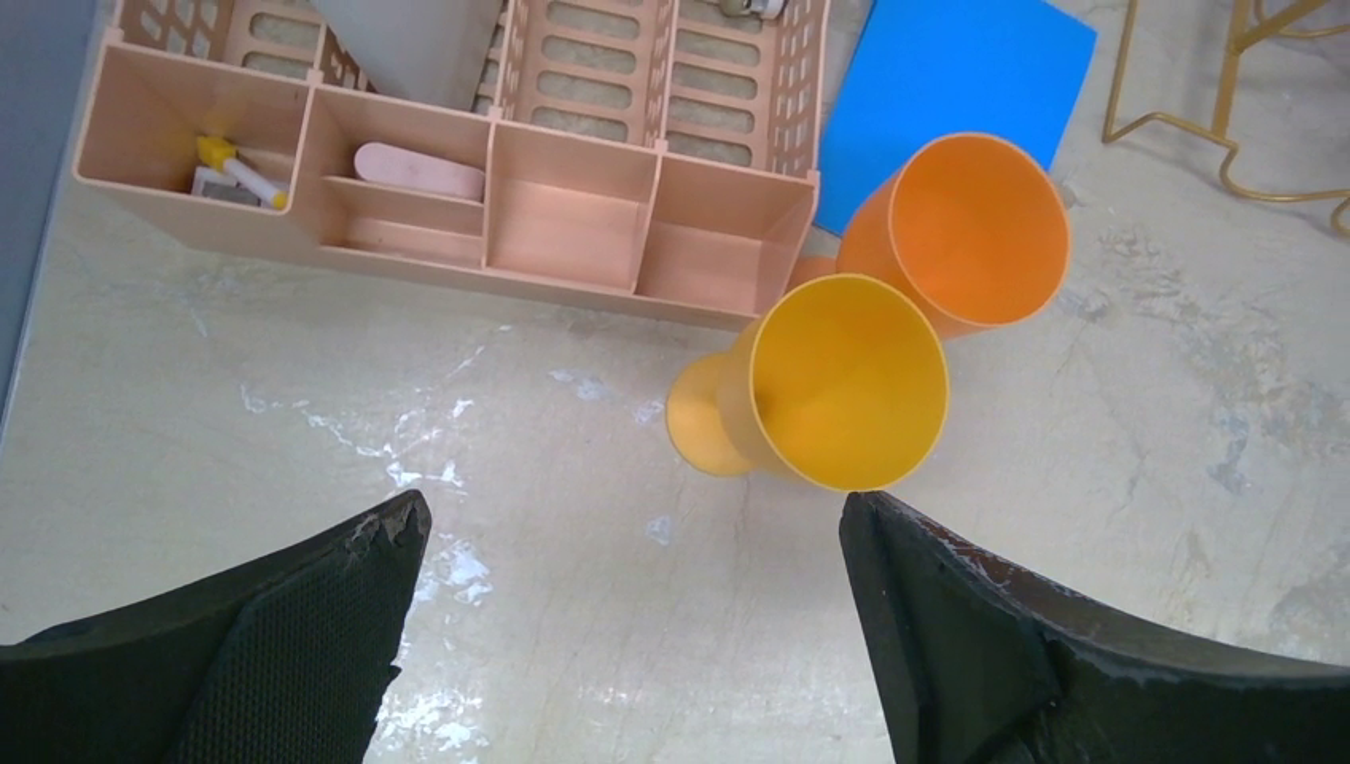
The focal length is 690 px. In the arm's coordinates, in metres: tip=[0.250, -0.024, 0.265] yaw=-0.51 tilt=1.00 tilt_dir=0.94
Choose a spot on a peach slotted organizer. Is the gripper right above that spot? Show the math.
Peach slotted organizer: at (597, 207)
Going straight down, the gripper lands at: (582, 500)
Offset right in the picture ≈ 0.002 m
Offset up in the picture ≈ 0.165 m
Picture right, in the arm's axes = (cos(yaw), sin(yaw)) = (cos(-0.51), sin(-0.51)) = (0.873, -0.488)
Picture up, in the arm's axes = (-sin(yaw), cos(yaw)) = (0.488, 0.873)
Move = offset right × picture right + offset up × picture up = 0.002 × (0.873, -0.488) + 0.165 × (0.488, 0.873) = (0.082, 0.143) m
Target = tip + move = (0.250, -0.024) + (0.082, 0.143) = (0.332, 0.119) m
Distance to move = √(0.082² + 0.143²) = 0.165 m
Lined up (within 0.02 m)? 0.165 ≥ 0.02, so no
